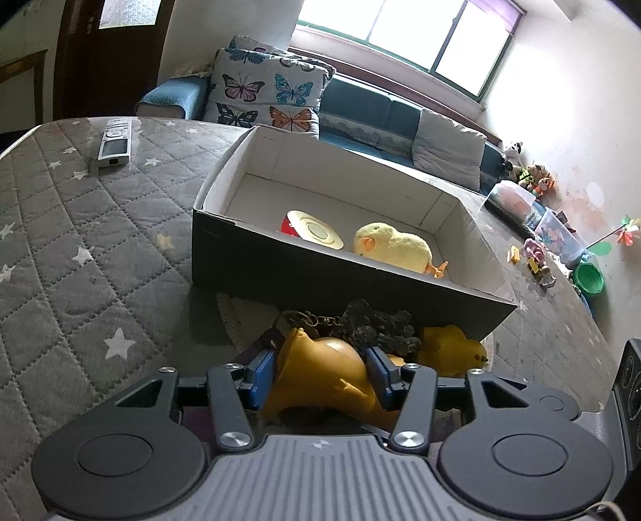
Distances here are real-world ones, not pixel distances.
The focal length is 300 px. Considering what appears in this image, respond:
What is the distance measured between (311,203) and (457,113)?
2611 mm

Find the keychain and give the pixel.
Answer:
(373,325)

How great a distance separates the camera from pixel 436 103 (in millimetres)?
2054

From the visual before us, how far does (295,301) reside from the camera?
22.5 centimetres

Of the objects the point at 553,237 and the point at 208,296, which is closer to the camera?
the point at 208,296

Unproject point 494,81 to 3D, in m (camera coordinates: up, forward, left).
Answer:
(2.137, 2.240, -1.827)

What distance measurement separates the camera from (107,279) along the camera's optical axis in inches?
7.55

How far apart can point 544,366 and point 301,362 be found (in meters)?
0.347

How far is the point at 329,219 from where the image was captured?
0.338 meters

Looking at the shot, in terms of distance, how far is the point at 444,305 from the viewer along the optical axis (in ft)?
0.739

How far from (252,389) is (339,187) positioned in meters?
0.309

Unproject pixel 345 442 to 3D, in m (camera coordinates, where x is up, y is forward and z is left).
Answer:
(-0.036, 0.060, -0.005)

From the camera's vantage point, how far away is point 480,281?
0.296 meters

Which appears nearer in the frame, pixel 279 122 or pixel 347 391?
pixel 347 391

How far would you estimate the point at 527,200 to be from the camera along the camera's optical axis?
636 mm

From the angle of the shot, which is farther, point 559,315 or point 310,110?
point 310,110

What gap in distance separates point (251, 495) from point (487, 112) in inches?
135.38

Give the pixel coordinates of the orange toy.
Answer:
(321,377)

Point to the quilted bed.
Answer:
(80, 225)

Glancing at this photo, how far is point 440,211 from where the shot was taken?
377 mm
